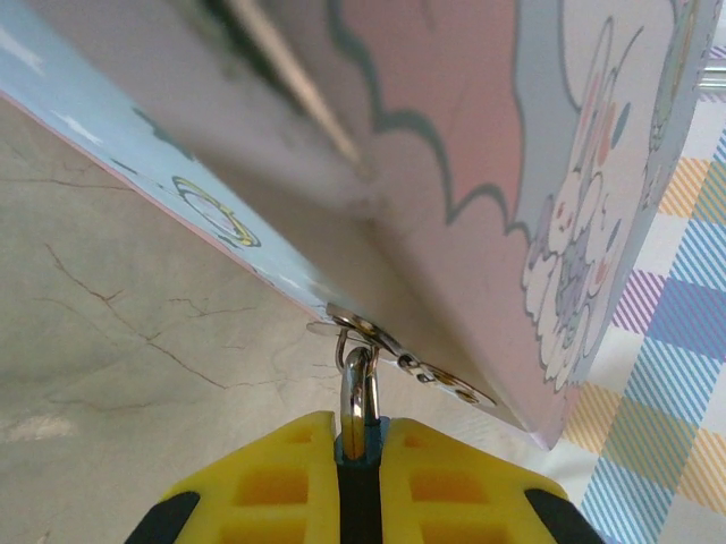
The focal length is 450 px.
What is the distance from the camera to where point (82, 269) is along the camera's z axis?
0.278ft

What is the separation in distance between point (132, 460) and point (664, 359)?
680 millimetres

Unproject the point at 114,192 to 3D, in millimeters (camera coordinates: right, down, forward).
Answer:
(-47, -16, 85)

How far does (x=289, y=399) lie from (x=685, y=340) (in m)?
0.64

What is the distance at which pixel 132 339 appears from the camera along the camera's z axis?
0.319 feet

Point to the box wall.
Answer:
(455, 149)

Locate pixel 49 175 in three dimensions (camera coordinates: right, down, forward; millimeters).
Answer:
(-53, -17, 76)

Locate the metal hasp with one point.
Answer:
(380, 338)

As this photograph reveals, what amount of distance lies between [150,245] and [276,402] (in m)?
0.07

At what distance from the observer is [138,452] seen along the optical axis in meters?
0.11

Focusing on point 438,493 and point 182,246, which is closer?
point 438,493

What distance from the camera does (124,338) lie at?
3.77 inches

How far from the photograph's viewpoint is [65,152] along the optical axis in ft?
0.25

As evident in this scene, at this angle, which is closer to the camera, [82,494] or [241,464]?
[241,464]

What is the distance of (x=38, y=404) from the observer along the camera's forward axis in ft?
0.28

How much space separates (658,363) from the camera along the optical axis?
1.954 feet

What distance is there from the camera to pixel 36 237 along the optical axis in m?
0.08

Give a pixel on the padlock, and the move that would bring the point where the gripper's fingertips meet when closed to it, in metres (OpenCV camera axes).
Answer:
(359, 397), offset (0.000, -0.014, -0.017)

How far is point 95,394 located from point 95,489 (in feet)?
0.08

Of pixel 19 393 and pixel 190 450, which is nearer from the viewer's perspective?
pixel 19 393
